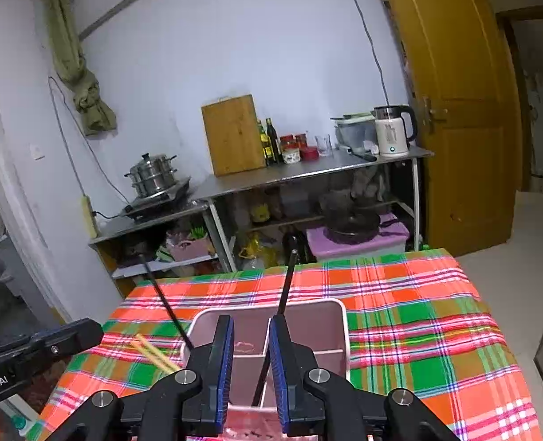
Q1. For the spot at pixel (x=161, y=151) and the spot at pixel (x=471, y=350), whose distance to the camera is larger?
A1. The spot at pixel (x=161, y=151).

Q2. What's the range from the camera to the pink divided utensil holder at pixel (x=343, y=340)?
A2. Around 0.7 ft.

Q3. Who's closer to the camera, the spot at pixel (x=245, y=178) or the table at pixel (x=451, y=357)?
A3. The table at pixel (x=451, y=357).

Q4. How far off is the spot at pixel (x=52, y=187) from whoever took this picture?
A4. Around 3.5 ft.

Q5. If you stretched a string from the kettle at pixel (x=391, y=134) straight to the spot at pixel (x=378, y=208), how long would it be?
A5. Around 1.7 ft.

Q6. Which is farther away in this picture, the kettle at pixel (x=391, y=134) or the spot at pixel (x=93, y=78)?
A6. The spot at pixel (x=93, y=78).

